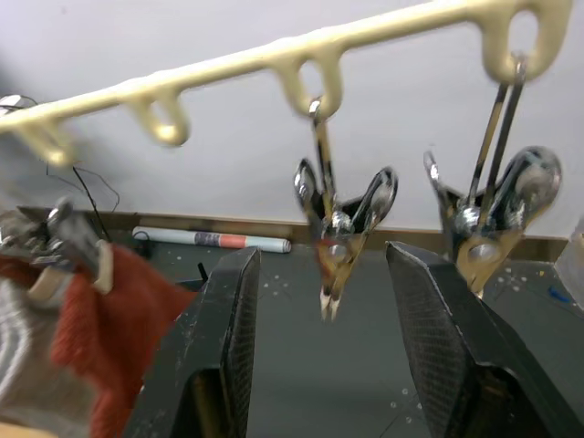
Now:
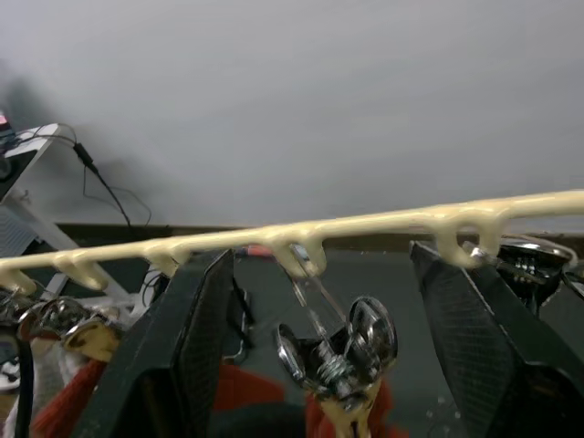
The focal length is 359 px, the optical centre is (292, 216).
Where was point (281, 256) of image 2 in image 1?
moved
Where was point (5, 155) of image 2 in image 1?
out of view
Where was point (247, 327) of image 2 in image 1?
hidden
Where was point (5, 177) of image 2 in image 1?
out of view
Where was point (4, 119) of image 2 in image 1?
out of view
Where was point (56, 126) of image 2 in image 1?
[19, 98]
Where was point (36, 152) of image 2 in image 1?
out of view
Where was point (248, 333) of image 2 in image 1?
hidden
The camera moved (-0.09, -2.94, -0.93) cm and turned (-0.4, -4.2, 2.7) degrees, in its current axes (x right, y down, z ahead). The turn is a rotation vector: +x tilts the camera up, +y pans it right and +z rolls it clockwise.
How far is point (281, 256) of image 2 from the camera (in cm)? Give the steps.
Same point in image 1: it moved, so can't triangulate
Estimated depth: about 10.4 cm
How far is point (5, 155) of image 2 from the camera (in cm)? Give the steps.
Same point in image 1: out of view, so can't triangulate
Estimated depth: about 90.3 cm
